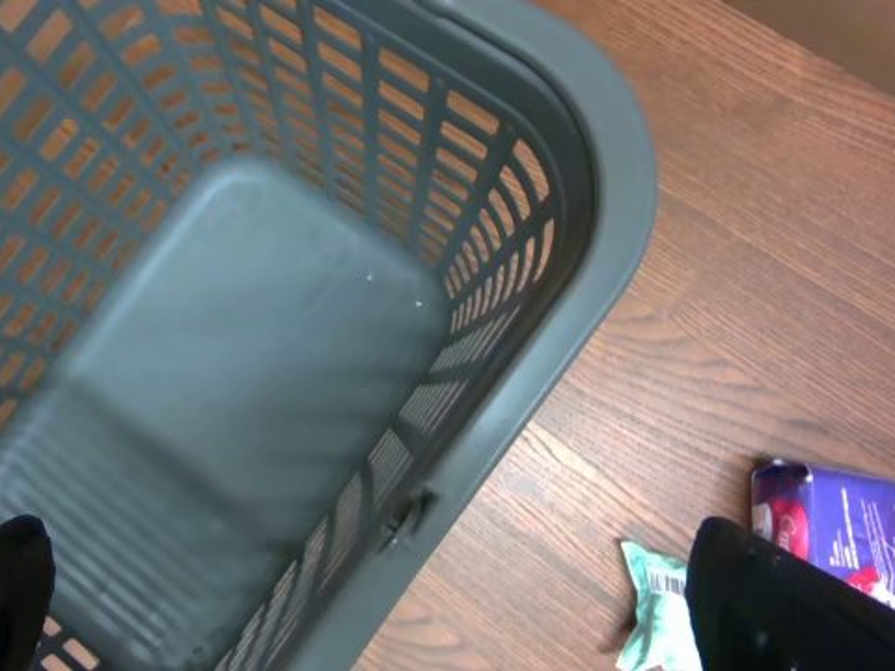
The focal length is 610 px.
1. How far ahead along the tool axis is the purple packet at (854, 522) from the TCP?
8.6 in
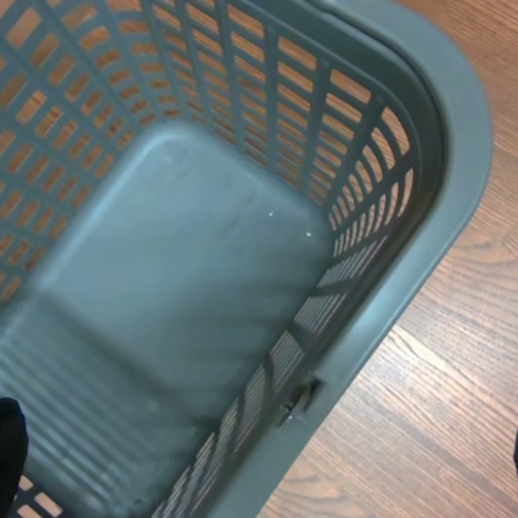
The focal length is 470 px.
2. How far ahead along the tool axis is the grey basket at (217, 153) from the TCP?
15.8 in
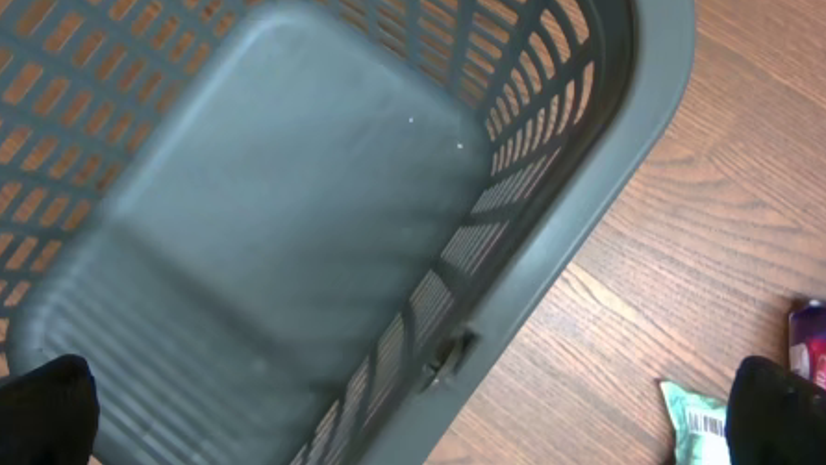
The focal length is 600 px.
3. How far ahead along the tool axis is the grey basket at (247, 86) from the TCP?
15.3 in
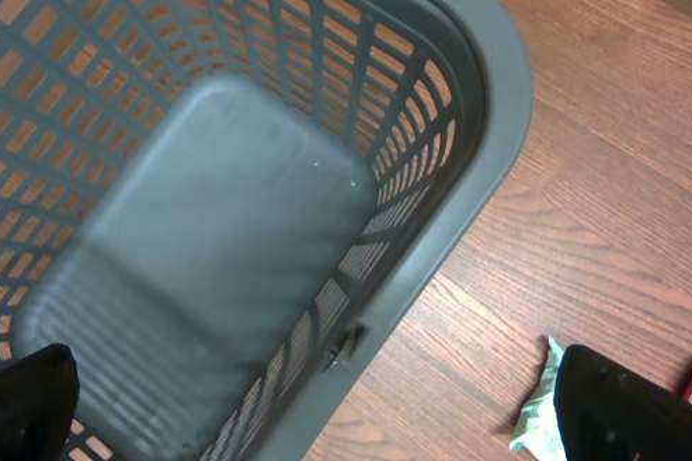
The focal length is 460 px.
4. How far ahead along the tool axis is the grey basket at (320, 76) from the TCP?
11.7 in
